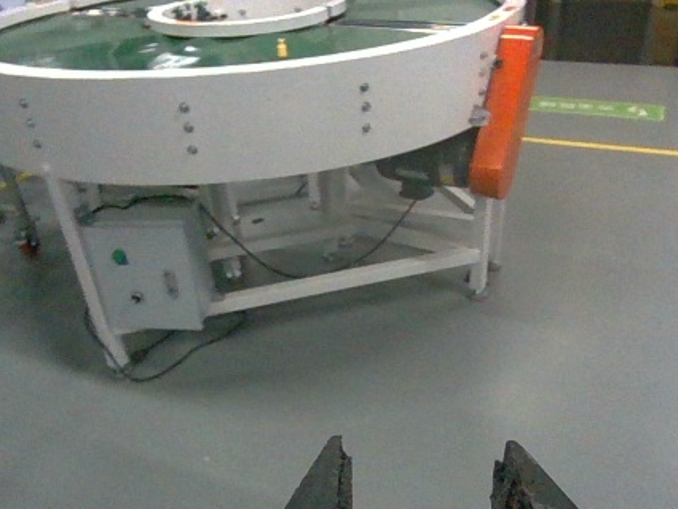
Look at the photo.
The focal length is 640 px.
The difference in camera distance, the surface at (187, 50) minus the surface at (393, 122), is 0.22 m.
The difference in camera distance, the surface at (482, 115) minus the surface at (193, 169), is 0.25 m.
The difference in camera distance, the surface at (24, 31) minus the surface at (192, 260), is 0.47 m.
Measured from the camera, the surface at (219, 32) is 1.84 m away.
